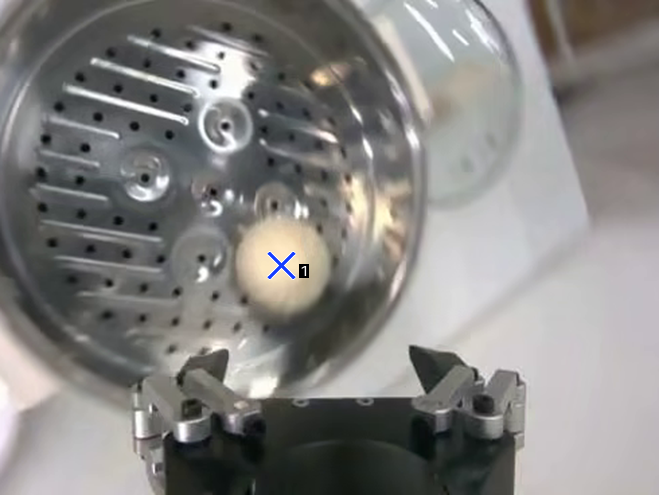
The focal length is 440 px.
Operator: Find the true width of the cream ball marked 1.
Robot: Roughly 72 mm.
